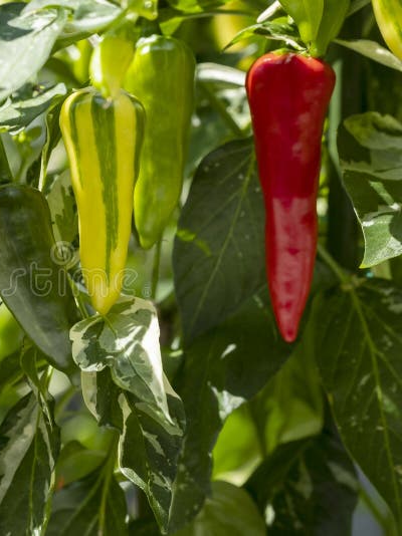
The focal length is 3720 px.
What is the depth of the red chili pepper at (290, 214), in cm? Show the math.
Opposite edges: (290, 51), (290, 341)
Real size ≈ 7.1 cm
Size in pixels = 341 − 51 = 290 px
Distance = focal length × real size ÷ size in pixels = 3720 × 7.1 ÷ 290 = 91.1 cm
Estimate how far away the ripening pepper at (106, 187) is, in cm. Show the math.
Opposite edges: (122, 90), (100, 313)
Real size ≈ 5.3 cm
Size in pixels = √((122 − 100)² + (313 − 90)²) = 224 px
Distance = focal length × real size ÷ size in pixels = 3720 × 5.3 ÷ 224 = 88.0 cm
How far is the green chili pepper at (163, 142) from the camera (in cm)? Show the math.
Opposite edges: (154, 34), (154, 244)
Real size ≈ 5.1 cm
Size in pixels = 244 − 34 = 210 px
Distance = focal length × real size ÷ size in pixels = 3720 × 5.1 ÷ 210 = 90.3 cm
